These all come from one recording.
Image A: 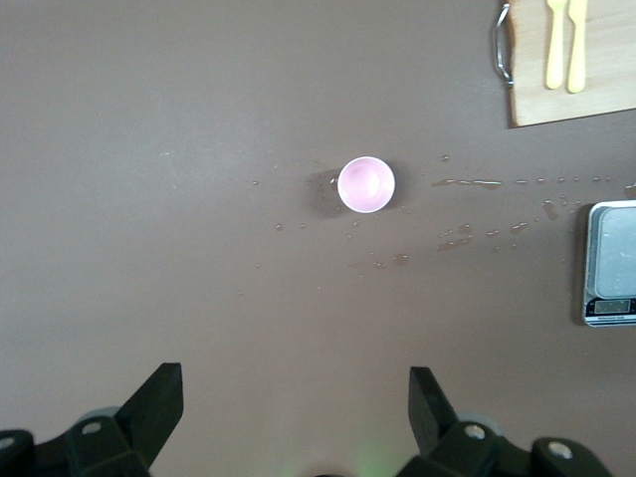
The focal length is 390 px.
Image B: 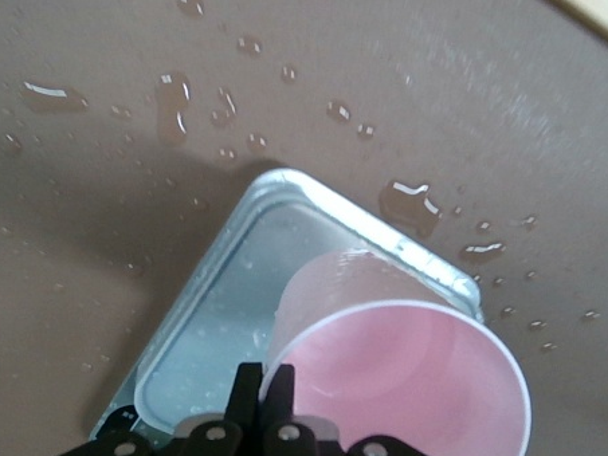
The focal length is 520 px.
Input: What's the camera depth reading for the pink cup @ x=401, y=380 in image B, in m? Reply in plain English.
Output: I'd estimate 0.206 m.
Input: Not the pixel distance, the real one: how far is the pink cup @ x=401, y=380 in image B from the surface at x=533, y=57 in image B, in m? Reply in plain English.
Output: 0.180 m or so.
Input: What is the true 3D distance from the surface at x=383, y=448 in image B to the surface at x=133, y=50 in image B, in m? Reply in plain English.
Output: I get 0.207 m.
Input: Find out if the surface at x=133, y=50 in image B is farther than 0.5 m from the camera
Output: Nope.
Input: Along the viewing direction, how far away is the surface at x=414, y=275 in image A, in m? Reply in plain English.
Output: The depth is 0.635 m.
